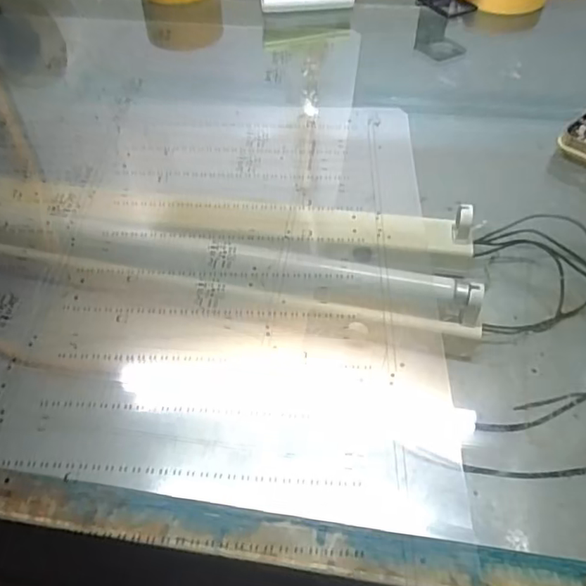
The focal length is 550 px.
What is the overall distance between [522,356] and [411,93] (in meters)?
0.43

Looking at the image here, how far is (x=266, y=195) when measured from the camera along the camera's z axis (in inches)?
15.74

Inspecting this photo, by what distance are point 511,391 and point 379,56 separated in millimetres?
481

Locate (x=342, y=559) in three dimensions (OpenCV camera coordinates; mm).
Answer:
(22, 119, 247)

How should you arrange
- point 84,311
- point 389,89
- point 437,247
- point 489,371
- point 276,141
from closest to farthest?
1. point 84,311
2. point 276,141
3. point 489,371
4. point 437,247
5. point 389,89

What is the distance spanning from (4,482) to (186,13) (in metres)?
0.60

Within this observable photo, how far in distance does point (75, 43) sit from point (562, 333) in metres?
0.68

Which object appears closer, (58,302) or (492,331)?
(58,302)

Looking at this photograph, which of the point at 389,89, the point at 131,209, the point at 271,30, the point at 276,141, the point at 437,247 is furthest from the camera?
the point at 389,89

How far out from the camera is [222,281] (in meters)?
0.34

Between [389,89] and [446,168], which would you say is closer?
[446,168]

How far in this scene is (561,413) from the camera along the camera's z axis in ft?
1.59

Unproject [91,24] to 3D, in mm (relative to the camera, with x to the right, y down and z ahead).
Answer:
(-266, -351, 714)

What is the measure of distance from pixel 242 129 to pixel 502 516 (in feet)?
1.19

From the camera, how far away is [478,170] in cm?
70.0

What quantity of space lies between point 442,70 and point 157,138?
1.539 feet

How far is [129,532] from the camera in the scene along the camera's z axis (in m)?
0.25

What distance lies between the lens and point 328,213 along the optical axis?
1.264 ft

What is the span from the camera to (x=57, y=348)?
1.014 feet

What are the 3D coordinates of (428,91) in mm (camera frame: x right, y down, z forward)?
(187, -281, 787)

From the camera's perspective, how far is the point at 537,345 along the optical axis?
527 mm

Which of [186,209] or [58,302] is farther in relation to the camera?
[186,209]

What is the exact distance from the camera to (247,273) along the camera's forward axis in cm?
35.0
